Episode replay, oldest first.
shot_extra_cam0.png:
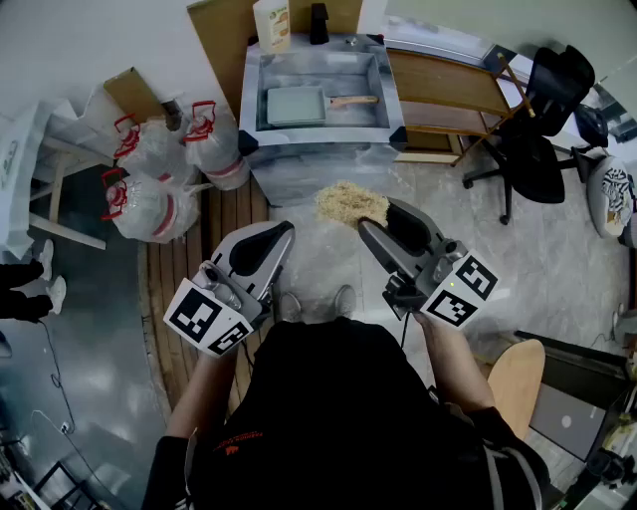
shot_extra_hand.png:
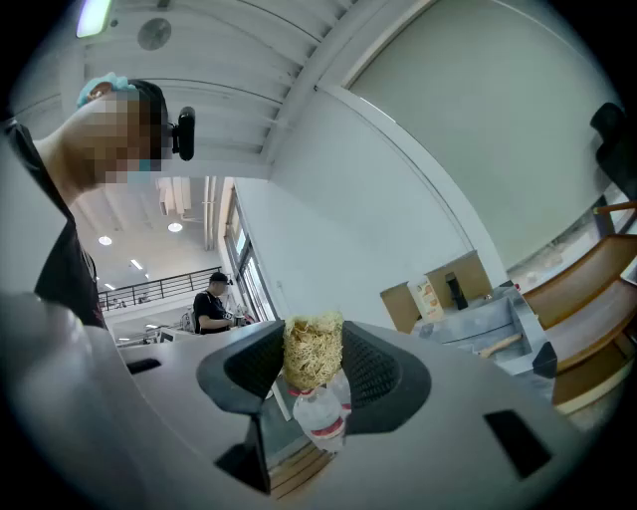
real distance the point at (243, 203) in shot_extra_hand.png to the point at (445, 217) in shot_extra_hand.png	121.9 in
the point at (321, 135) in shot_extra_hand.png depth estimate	44.4 in
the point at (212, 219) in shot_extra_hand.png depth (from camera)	213.1 in
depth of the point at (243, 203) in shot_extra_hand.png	108.2 in
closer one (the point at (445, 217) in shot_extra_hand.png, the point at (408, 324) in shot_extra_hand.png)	the point at (445, 217) in shot_extra_hand.png
